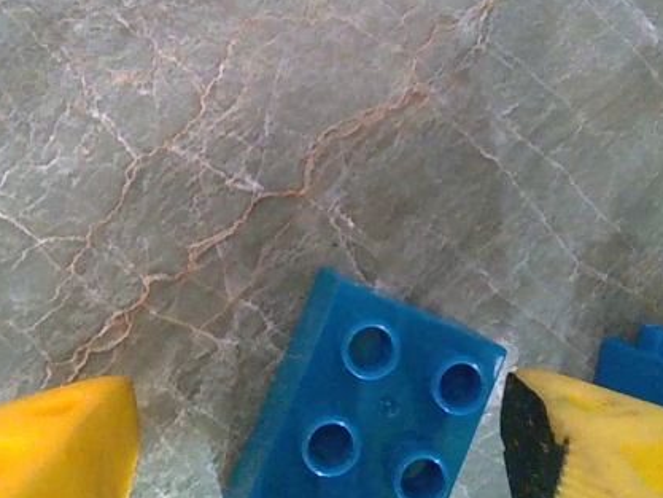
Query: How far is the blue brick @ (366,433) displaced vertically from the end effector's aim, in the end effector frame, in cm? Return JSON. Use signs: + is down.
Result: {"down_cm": 0.7}
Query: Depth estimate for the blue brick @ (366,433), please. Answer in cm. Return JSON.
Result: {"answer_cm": 9.8}
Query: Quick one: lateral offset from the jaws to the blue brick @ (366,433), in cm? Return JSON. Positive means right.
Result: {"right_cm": 0.8}
